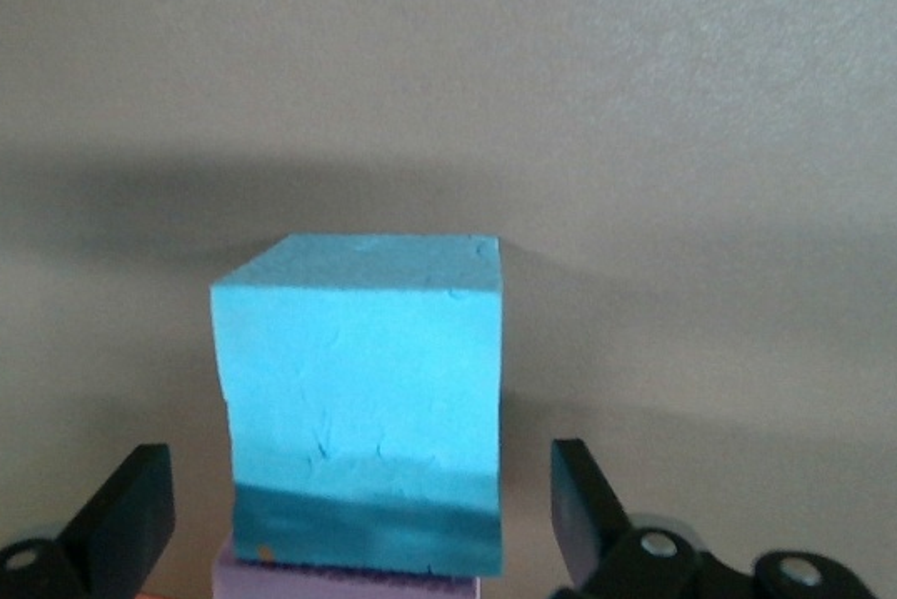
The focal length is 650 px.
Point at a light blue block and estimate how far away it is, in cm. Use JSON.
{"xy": [359, 341], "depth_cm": 12.8}
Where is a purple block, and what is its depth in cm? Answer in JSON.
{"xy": [244, 586], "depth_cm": 13.6}
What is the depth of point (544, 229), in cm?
17.7
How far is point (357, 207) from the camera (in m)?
0.18
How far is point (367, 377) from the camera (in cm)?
12.9
